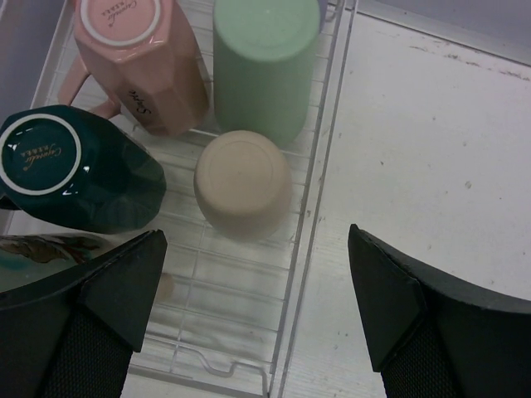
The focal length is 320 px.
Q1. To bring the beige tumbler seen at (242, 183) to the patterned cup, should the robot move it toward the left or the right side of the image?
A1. left

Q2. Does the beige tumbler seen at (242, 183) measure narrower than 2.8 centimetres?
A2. no

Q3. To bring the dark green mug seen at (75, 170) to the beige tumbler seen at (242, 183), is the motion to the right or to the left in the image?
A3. right

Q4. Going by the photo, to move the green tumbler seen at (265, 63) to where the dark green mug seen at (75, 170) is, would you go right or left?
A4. left

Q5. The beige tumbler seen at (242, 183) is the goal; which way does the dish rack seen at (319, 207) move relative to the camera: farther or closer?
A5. closer

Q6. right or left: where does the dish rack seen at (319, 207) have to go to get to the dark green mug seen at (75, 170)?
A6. left

